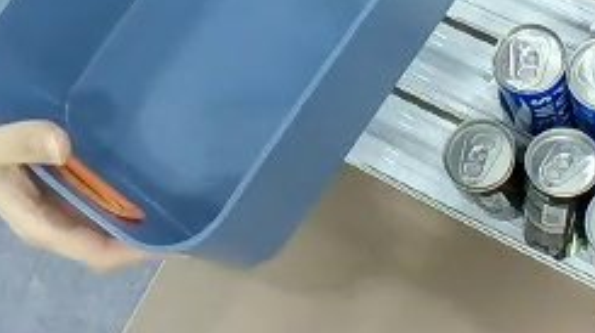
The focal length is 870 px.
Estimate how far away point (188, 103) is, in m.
0.570
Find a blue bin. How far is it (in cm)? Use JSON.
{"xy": [217, 25], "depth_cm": 58.3}
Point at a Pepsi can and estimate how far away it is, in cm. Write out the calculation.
Location: (530, 57)
Edge pixels: (500, 83), (565, 76)
Size in pixels = sqrt((565 - 500)^2 + (83 - 76)^2) = 65 px
True size: about 4.4 cm
Depth = focal length * true size / size in pixels = 870 * 4.4 / 65 = 58.9 cm
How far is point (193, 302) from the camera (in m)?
0.753
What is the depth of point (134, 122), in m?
0.577
